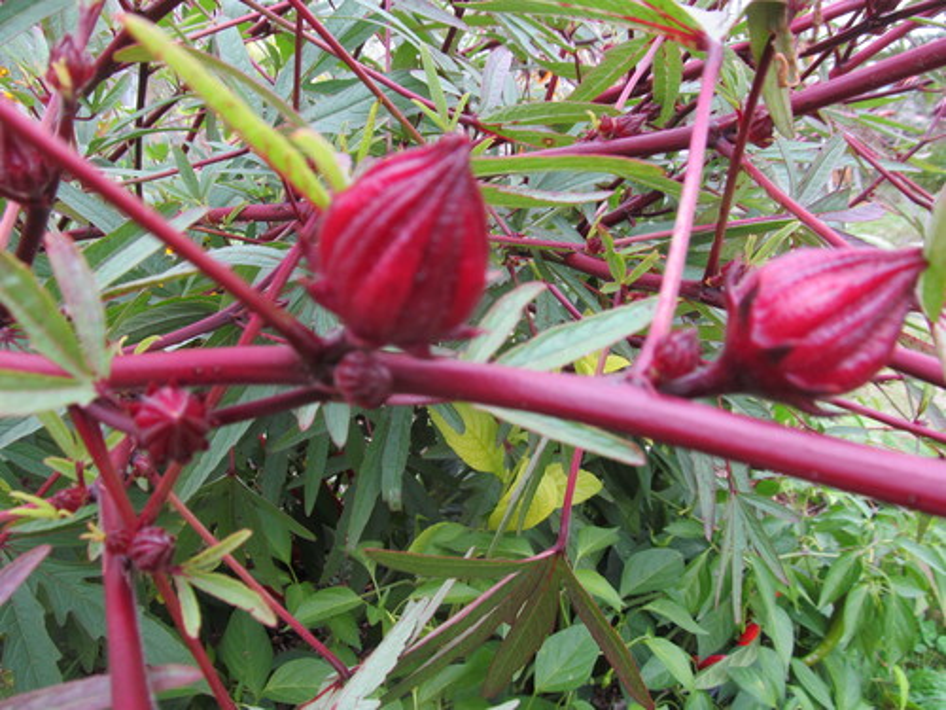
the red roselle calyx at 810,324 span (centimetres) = 5.2
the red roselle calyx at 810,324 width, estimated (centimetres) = 2.7
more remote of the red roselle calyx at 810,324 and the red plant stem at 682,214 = red plant stem
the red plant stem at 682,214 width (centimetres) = 0.3
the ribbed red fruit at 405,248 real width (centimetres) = 3.0
